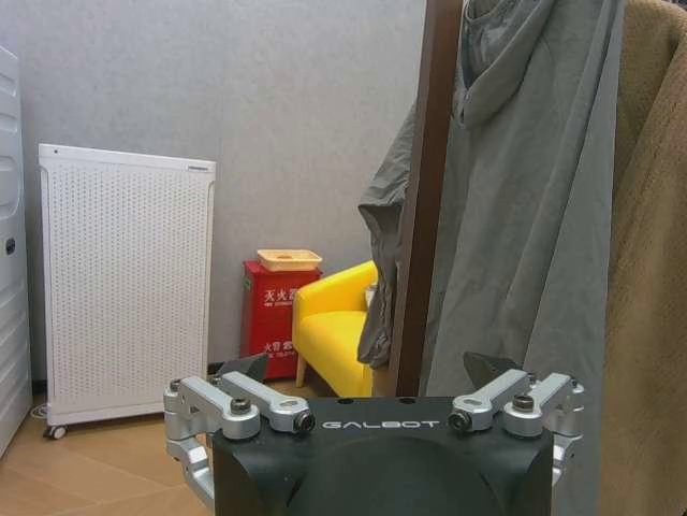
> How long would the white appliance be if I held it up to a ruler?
103 cm.
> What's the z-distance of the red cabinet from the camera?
208 cm.
